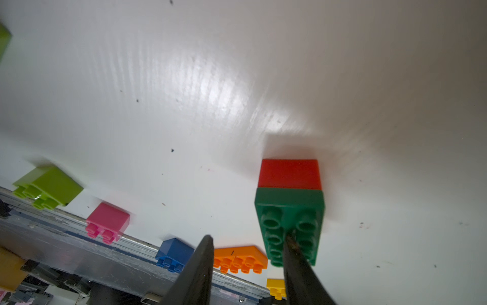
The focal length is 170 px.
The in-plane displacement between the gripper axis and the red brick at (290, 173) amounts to 0.023 m to the right and 0.036 m up.
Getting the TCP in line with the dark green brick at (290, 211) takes 0.020 m to the right and 0.028 m up.
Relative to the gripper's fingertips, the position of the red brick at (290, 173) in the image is higher.
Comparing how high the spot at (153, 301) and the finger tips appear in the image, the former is lower.
